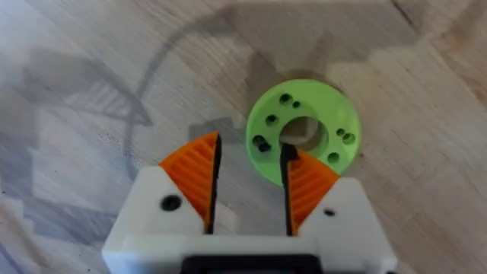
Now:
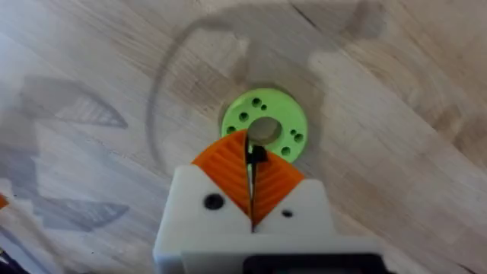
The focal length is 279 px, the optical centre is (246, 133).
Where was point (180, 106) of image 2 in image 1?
[221, 107]
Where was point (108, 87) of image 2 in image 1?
[134, 73]
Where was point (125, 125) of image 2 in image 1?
[148, 123]
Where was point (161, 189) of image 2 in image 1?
hidden
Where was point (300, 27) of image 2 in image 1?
[392, 24]
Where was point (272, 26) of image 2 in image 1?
[355, 18]
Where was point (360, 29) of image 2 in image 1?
[469, 34]
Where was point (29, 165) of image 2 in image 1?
[25, 158]
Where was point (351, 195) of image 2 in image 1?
[414, 240]
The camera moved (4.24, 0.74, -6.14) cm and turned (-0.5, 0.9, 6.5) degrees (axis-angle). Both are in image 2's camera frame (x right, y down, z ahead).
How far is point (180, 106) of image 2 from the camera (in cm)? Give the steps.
Same point in image 1: (221, 107)
Lens distortion: small
With the camera's turn undone = (221, 107) rotated by (0.5, -0.9, -6.5) degrees = (214, 108)
Parallax in x = 214 − 180 = 34 px
Pixels from centre = 214 − 246 = -32 px
Depth = (focal length × move right − pixels from centre × move ahead) ÷ parallax = (279 × 4.24 − (-32) × (-6.14)) ÷ 34 = (1182.96 − 196.48) ÷ 34 = 986.48 ÷ 34 = 29.0 cm
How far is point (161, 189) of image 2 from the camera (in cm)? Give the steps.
Same point in image 1: hidden, so can't triangulate
Depth ≈ 32.2 cm
